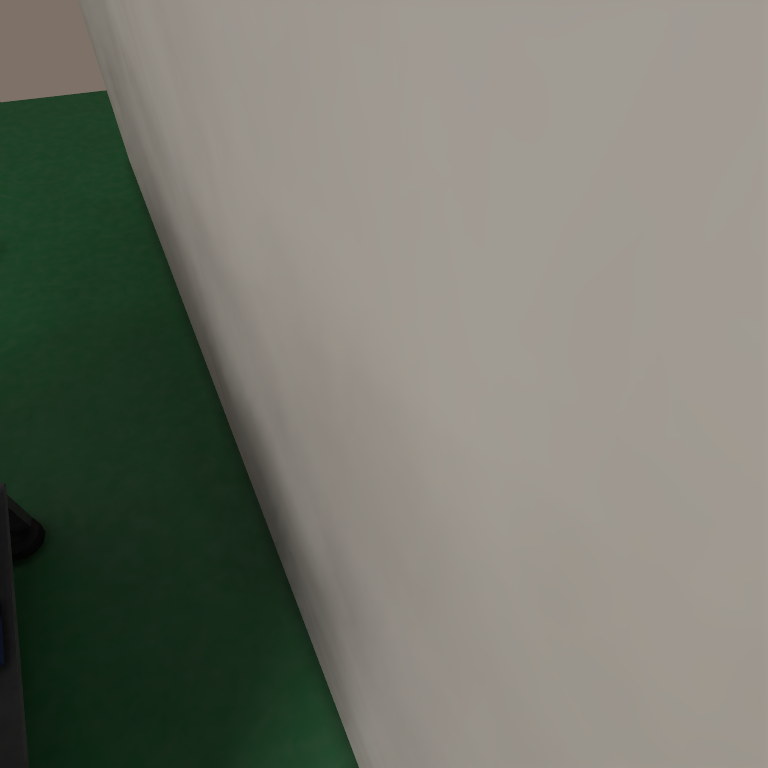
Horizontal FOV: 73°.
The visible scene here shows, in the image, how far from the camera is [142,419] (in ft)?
5.49

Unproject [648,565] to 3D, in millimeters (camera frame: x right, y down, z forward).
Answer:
(51, 35, 100)

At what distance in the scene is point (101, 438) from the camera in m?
1.62

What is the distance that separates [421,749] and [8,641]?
3.590ft

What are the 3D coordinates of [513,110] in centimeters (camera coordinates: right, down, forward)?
(2.4, -5.0, 9.5)

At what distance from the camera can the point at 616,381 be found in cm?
9.3

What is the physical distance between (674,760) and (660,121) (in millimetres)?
127

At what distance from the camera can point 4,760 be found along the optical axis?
957 mm

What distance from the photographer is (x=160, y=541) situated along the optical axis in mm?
1439

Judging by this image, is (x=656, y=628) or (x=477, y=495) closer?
(x=656, y=628)

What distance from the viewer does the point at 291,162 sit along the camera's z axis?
0.22m

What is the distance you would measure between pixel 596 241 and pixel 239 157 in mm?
280

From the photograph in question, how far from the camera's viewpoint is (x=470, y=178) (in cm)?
11.3

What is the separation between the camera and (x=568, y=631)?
5.34 inches

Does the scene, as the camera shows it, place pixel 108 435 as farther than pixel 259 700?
Yes

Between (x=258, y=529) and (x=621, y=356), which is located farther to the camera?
(x=258, y=529)

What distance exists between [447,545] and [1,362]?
6.763ft

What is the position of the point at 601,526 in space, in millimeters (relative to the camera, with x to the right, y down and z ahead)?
(46, 30, 110)

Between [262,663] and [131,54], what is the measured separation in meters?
1.28

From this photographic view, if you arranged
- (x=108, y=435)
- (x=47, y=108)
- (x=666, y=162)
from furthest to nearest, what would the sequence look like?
1. (x=47, y=108)
2. (x=108, y=435)
3. (x=666, y=162)

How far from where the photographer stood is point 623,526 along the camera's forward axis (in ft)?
0.34

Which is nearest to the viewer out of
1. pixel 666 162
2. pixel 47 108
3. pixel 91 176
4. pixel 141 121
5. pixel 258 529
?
pixel 666 162

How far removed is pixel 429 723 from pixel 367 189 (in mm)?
326
